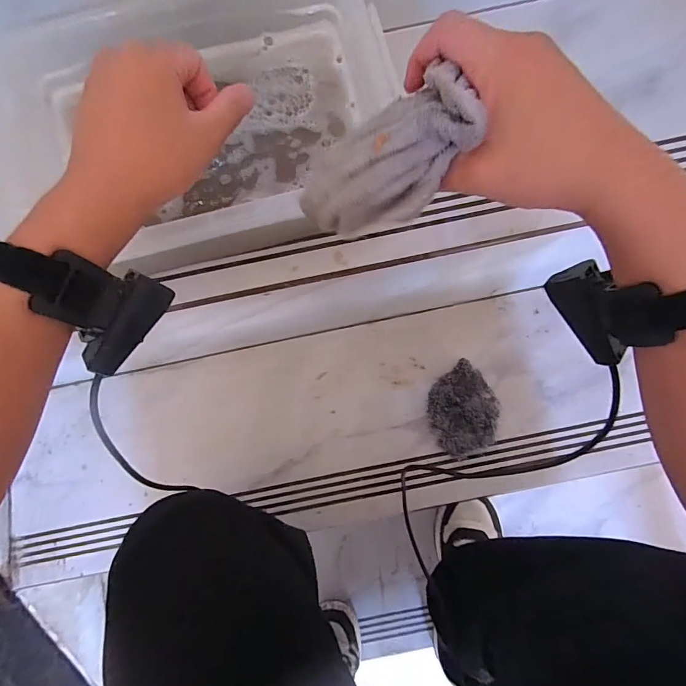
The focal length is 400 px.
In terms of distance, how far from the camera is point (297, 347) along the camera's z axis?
56.6 cm

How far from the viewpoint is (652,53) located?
0.41 m

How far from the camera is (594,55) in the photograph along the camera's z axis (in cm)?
42.7

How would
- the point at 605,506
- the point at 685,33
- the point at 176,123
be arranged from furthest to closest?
the point at 605,506
the point at 685,33
the point at 176,123

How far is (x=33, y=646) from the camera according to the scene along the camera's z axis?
56.9 cm

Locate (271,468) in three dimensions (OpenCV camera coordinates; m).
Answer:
(-0.099, 0.173, 0.553)

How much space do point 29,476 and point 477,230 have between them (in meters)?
0.68

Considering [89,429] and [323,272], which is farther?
[89,429]

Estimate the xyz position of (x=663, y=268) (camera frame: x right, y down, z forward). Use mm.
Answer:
(164, -38, 204)

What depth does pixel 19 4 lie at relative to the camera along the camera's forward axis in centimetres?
35.5

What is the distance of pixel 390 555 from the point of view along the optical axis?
2.329 feet

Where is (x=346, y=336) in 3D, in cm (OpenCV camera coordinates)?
(0.5, -0.9, 56.5)

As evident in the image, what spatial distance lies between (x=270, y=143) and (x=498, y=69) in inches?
8.77

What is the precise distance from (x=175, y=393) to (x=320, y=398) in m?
0.21

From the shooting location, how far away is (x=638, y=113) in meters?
0.43

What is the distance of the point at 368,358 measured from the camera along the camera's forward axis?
570 millimetres

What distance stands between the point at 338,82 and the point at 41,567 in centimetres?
72.6

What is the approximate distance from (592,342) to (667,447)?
0.252 ft

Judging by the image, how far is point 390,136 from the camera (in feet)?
0.78

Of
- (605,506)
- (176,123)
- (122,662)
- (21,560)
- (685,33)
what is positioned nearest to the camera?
(176,123)

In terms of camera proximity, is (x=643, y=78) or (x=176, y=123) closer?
(x=176, y=123)

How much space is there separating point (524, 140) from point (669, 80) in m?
0.35
